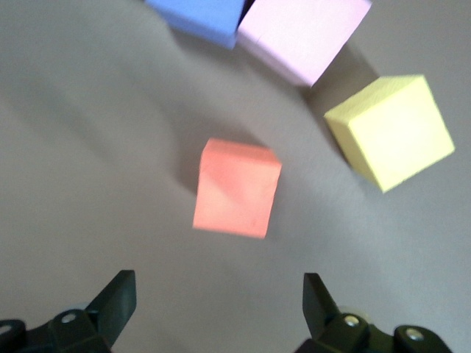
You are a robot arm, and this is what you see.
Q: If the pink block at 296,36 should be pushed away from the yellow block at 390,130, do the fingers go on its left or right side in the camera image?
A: right
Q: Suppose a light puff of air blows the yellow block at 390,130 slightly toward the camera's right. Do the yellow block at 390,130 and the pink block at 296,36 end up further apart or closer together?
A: further apart
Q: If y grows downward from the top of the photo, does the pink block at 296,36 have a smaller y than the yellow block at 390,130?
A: yes
